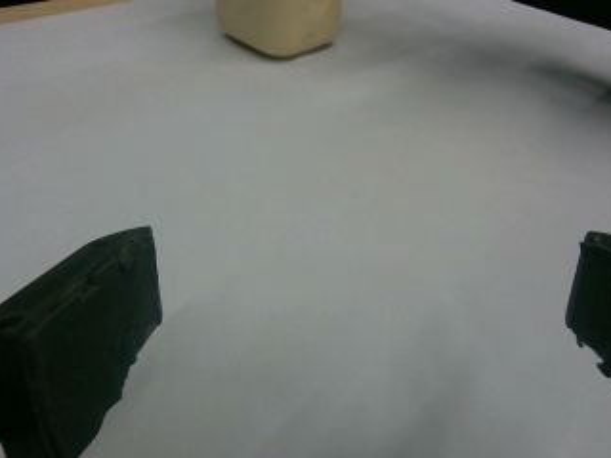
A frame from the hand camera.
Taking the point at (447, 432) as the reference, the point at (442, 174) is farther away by 10.2cm.
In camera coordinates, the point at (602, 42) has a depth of 43.1cm.
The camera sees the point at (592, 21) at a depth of 49.4cm.
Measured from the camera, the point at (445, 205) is 22.1cm away.
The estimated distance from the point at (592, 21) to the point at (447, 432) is 57.3cm.
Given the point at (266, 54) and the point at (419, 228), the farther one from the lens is the point at (266, 54).
